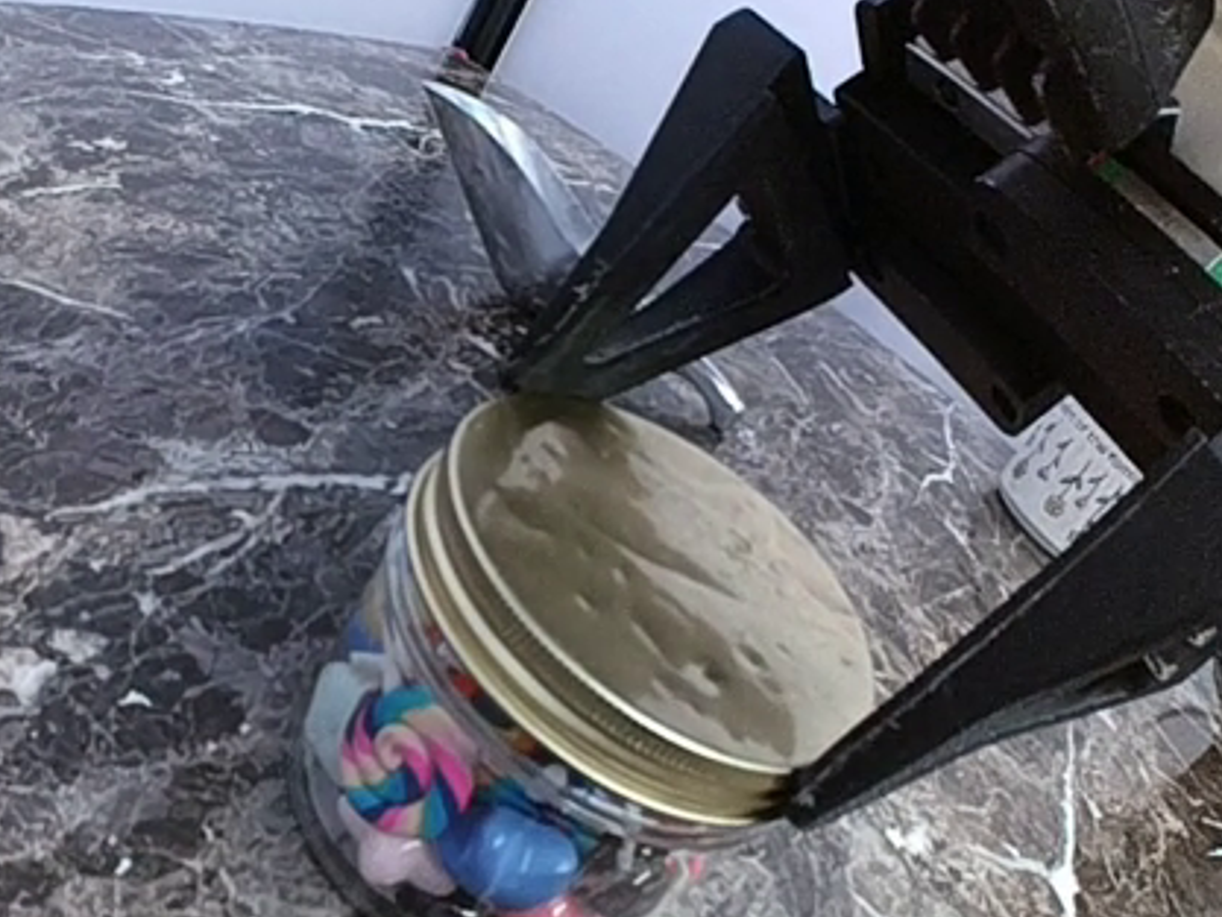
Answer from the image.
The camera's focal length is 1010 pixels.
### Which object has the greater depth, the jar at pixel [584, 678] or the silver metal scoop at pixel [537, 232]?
silver metal scoop

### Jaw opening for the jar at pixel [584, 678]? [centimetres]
6.6

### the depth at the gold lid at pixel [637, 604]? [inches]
5.7

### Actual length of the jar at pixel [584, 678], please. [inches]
4.0

